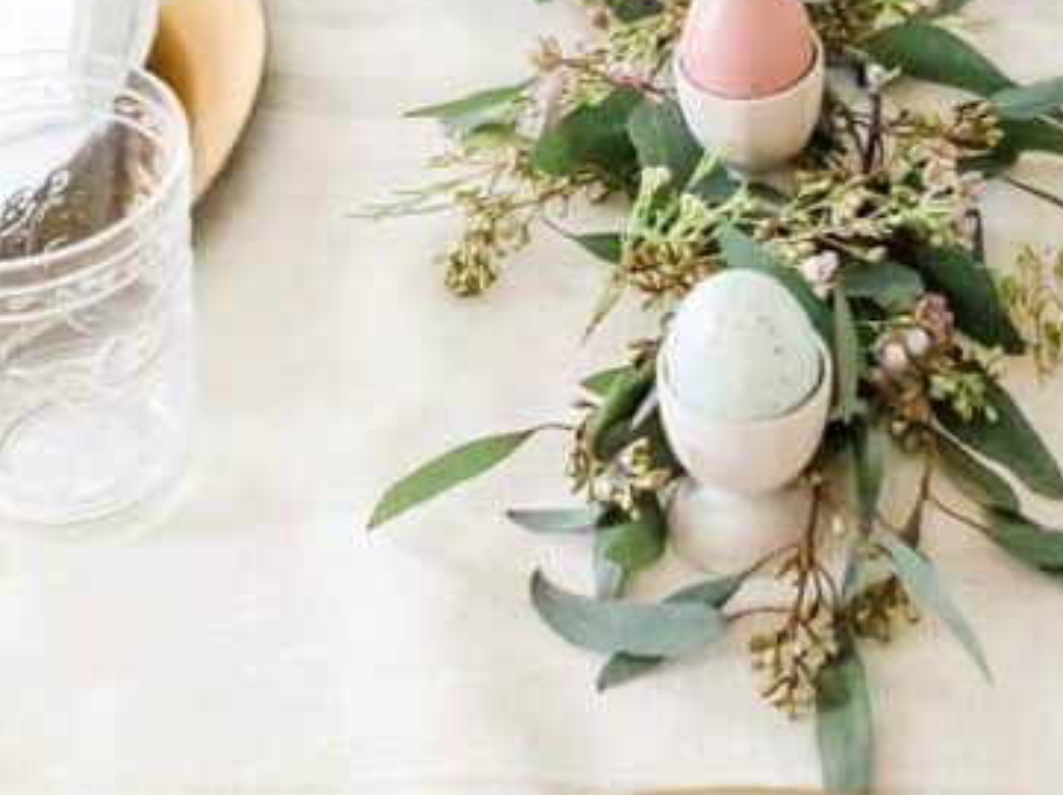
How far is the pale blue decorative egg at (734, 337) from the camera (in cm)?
66.5
